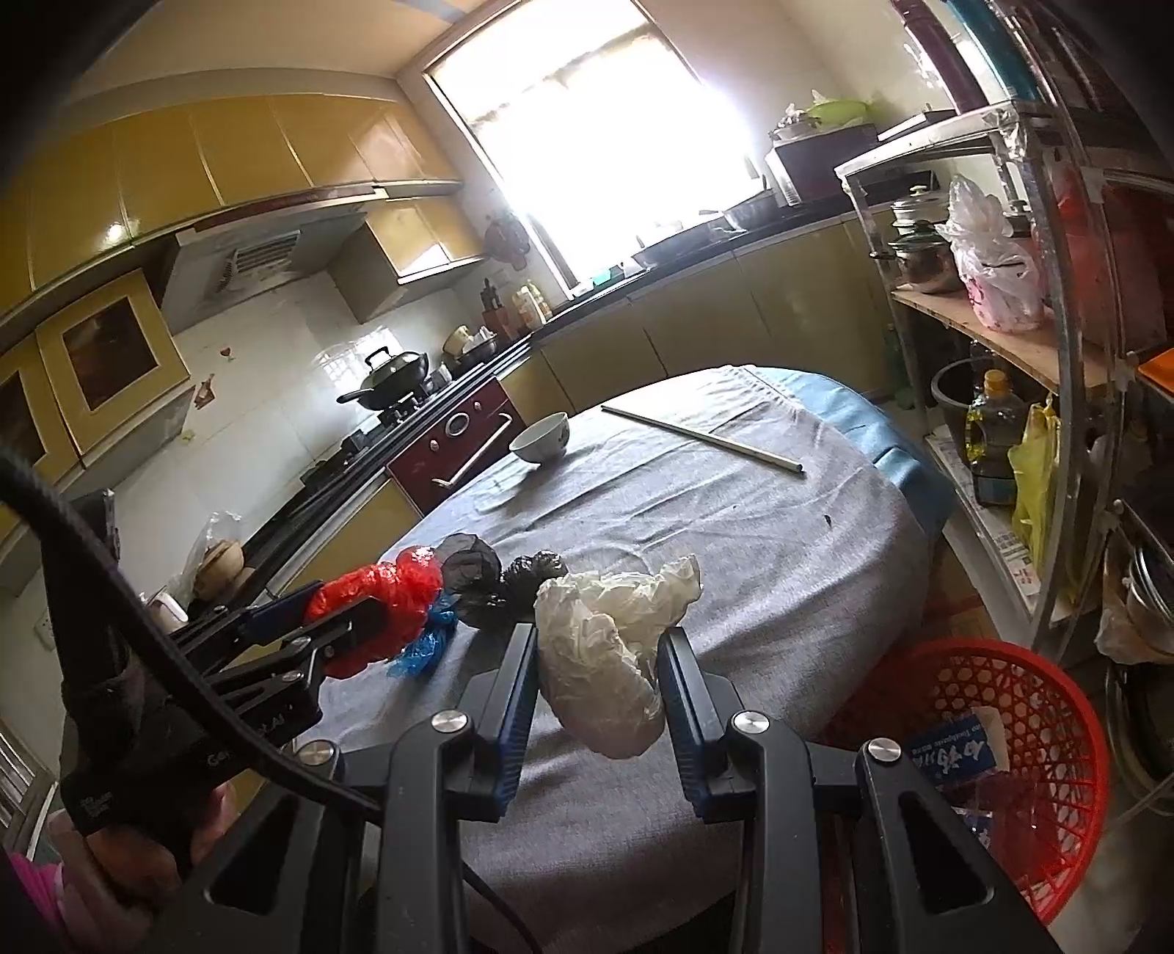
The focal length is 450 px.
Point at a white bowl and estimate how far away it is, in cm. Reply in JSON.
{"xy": [544, 442], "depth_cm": 74.5}
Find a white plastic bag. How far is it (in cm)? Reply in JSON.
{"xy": [601, 627], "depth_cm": 10.7}
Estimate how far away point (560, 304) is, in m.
2.154
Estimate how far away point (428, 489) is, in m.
1.114
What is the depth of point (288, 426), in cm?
131.3
